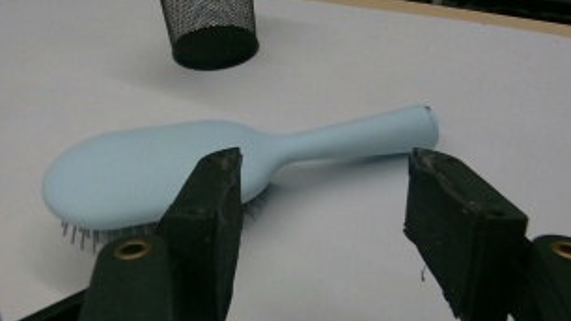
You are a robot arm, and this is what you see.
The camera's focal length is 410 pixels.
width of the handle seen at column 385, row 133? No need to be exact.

0.02 meters

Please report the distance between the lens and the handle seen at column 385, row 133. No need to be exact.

0.24 meters

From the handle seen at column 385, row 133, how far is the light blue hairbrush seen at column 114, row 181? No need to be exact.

0.15 meters

